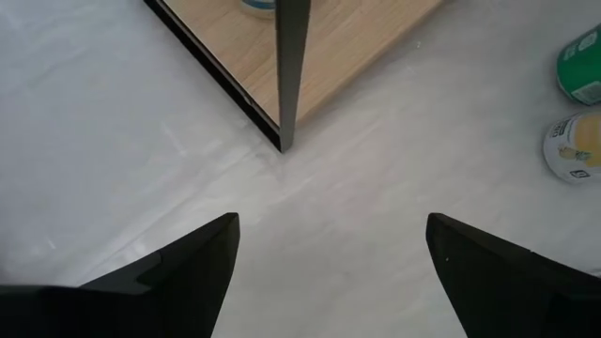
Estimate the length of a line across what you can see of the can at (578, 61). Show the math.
Real size ≈ 4.9 cm
Edges: (578, 38), (578, 100)
Size in pixels = 100 − 38 = 62 px
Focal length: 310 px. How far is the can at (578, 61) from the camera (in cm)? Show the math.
Depth = focal length × real size / size in pixels = 310 × 4.9 / 62 = 24.5 cm
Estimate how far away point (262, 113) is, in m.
0.196
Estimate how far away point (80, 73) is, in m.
0.231
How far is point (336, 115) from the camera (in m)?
0.244
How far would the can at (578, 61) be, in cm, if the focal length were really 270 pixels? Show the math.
Depth = focal length × real size / size in pixels = 270 × 4.9 / 62 = 21.3 cm
